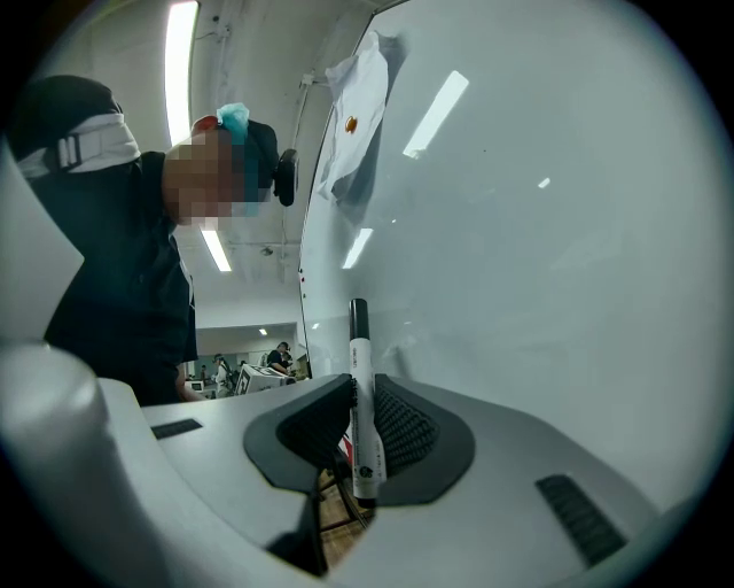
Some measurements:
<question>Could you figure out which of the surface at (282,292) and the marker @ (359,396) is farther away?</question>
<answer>the surface at (282,292)</answer>
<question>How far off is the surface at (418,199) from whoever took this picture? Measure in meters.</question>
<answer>0.133 m</answer>
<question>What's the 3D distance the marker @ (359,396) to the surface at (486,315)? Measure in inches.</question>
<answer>3.8 in</answer>
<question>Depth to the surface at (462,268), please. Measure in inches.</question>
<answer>4.1 in</answer>
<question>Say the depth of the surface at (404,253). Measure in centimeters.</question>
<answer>15.6 cm</answer>
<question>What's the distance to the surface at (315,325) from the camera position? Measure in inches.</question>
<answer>24.1 in</answer>
